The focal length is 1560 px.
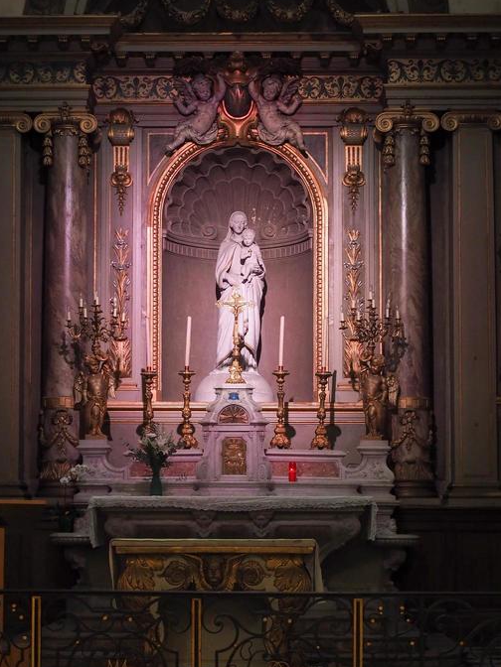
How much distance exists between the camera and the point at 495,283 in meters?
15.6

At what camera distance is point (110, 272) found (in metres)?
16.2

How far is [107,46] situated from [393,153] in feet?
10.2

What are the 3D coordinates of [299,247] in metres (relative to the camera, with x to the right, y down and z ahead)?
(0.53, -0.92, 16.67)

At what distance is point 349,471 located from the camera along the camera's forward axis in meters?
15.0

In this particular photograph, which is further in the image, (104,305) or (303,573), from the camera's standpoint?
(104,305)

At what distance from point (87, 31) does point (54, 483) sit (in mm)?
4523

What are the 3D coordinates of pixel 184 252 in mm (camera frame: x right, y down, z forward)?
(-711, -871, 16737)

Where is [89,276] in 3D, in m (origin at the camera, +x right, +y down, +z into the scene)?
(-1.66, -0.59, 16.08)

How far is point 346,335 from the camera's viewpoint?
15.9 metres

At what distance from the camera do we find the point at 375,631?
13171 mm

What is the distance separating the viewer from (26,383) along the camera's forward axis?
615 inches

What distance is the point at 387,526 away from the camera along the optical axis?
1428cm

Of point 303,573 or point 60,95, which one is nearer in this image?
point 303,573

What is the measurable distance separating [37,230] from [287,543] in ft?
17.9

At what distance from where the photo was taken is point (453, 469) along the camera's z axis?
50.2 feet

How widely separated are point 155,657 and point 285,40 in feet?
24.6

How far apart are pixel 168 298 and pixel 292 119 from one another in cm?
231

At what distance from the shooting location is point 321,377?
15.7 m

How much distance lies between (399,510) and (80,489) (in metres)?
3.07

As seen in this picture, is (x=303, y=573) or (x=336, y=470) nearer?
(x=303, y=573)
